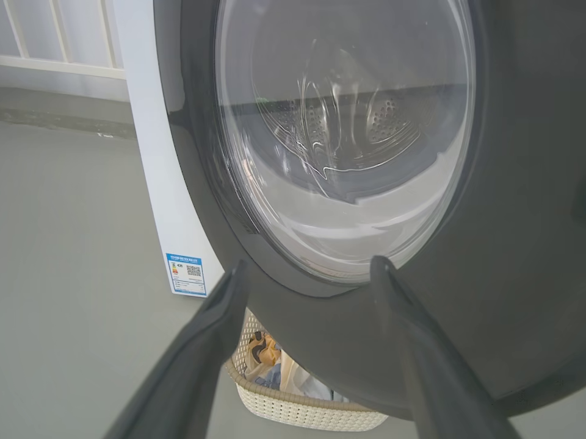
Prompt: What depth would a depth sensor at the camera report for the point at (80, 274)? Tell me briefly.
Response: About 687 mm from the camera.

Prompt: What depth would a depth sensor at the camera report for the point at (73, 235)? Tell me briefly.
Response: About 786 mm from the camera.

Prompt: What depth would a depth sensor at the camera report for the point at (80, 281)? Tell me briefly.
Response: About 671 mm from the camera.

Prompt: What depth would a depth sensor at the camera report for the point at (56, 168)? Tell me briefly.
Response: About 999 mm from the camera.

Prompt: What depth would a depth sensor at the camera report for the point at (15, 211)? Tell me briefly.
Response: About 832 mm from the camera.

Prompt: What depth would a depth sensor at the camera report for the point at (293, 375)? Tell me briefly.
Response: About 454 mm from the camera.

